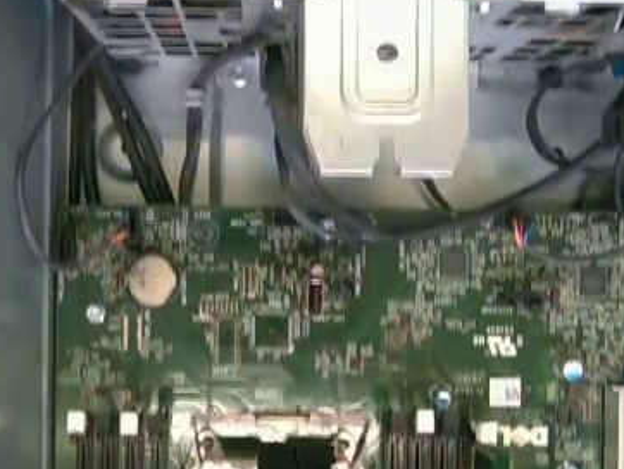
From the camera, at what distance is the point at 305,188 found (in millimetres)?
220

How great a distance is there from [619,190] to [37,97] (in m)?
0.232

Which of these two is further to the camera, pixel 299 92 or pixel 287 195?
pixel 287 195

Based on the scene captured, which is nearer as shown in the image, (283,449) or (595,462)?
(283,449)

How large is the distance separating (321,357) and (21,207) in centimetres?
13.2

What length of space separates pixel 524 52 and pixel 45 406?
0.777ft

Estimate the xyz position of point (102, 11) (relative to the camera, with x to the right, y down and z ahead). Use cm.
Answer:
(-6.7, -7.2, 21.2)

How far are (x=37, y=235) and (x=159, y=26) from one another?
0.300 feet

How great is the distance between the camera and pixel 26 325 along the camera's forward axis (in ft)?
0.796

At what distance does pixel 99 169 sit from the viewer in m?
0.288

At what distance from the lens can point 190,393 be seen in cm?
27.9

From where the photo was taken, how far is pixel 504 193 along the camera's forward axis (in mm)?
302

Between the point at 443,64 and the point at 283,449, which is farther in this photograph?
the point at 443,64

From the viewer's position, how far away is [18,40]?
0.739ft

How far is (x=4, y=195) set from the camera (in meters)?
0.217

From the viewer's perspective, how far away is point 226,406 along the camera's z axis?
0.281 m

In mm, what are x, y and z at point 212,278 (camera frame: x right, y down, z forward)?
(-41, 18, 279)

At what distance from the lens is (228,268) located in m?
0.279

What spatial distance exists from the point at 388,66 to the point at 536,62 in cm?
11.9

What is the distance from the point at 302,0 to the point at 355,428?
17.2 centimetres

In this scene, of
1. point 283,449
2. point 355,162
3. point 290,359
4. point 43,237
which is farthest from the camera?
point 290,359

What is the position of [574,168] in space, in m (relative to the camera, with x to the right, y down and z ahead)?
(0.100, -0.026, 0.271)

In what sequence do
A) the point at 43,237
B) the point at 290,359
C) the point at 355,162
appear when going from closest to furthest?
the point at 355,162
the point at 43,237
the point at 290,359
